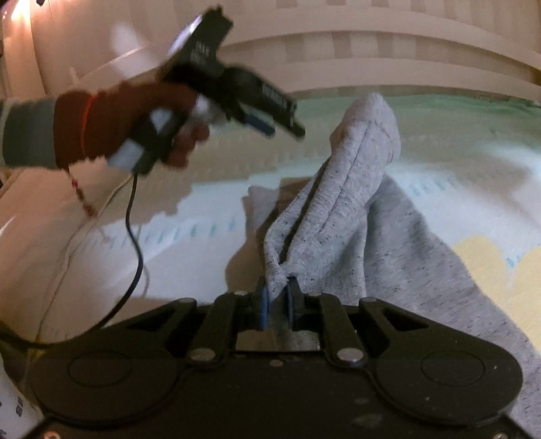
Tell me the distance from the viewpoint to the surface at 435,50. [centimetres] 45.1 centimetres
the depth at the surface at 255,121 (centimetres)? 25.6 centimetres
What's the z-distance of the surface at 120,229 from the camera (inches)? 13.3 inches
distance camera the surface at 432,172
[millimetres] 295 millimetres
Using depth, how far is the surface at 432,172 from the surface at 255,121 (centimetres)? 24.2 centimetres
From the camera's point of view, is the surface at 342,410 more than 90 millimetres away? no
